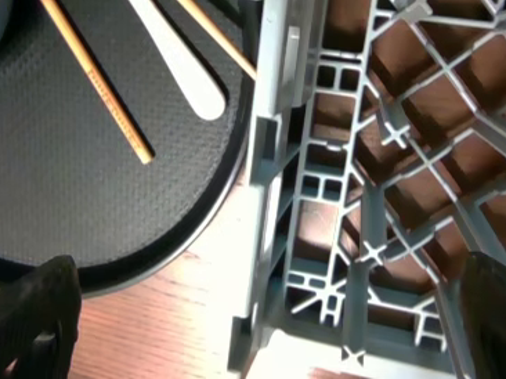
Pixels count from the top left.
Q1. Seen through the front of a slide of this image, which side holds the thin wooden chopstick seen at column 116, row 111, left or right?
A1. Left

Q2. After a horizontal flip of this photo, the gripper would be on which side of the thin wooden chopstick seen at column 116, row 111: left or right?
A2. Left

